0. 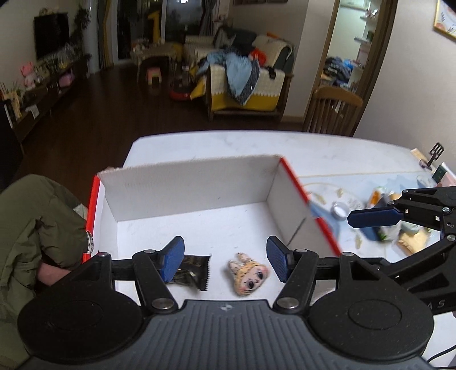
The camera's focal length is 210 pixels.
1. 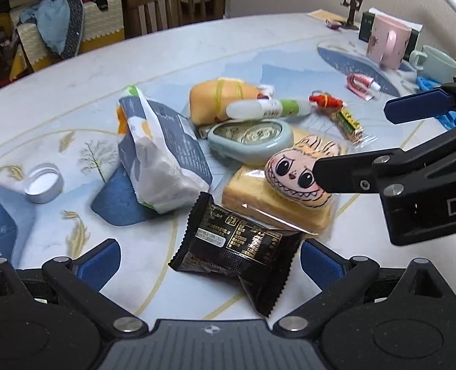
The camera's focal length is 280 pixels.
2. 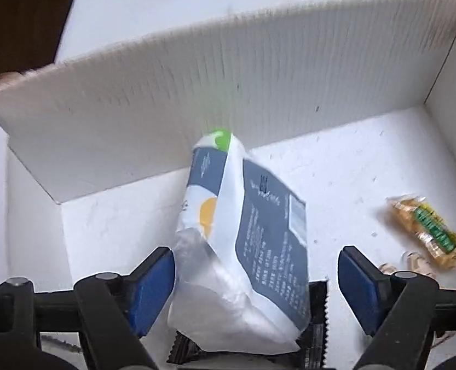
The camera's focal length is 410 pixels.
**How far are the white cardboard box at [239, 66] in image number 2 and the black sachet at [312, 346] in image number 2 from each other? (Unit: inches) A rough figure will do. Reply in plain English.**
~6 inches

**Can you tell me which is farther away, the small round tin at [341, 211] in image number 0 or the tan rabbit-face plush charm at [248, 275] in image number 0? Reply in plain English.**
The small round tin is the farther one.

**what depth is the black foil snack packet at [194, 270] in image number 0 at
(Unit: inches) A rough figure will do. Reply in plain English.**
It's 10 inches away.

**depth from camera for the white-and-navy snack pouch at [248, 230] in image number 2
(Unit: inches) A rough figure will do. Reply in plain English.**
It's roughly 7 inches from the lens.

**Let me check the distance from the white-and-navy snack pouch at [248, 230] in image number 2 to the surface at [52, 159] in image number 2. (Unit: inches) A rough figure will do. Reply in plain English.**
Just about 5 inches.

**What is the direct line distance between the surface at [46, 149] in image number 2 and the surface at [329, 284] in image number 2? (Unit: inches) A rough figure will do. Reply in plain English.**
About 7 inches, straight-line.

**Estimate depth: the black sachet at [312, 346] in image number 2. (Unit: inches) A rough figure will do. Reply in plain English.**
Around 8 inches.

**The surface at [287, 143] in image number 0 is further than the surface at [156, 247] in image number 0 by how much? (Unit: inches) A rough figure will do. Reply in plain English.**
10 inches.

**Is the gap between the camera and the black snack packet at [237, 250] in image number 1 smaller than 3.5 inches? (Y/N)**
N

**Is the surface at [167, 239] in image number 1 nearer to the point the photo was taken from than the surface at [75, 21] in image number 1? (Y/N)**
Y

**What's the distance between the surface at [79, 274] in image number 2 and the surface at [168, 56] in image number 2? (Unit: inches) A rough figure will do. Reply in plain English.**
The distance is about 6 inches.

